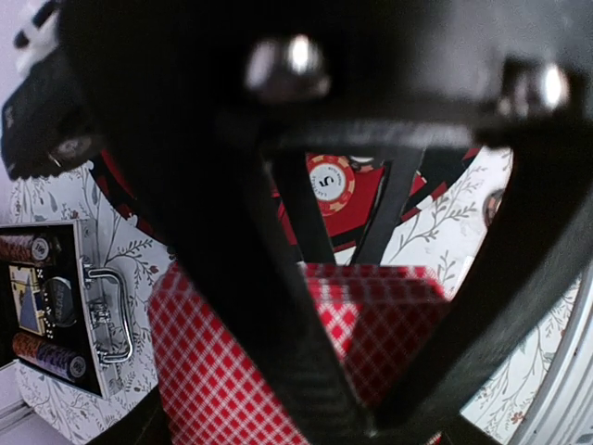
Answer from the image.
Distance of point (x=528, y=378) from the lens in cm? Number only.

22

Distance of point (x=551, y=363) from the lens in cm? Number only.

21

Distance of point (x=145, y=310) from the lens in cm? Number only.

29

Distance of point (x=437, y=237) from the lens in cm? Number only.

23

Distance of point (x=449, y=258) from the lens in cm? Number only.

23

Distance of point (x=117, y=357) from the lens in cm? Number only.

28

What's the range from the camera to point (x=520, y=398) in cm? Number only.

22

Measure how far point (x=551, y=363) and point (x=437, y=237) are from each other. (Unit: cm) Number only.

18

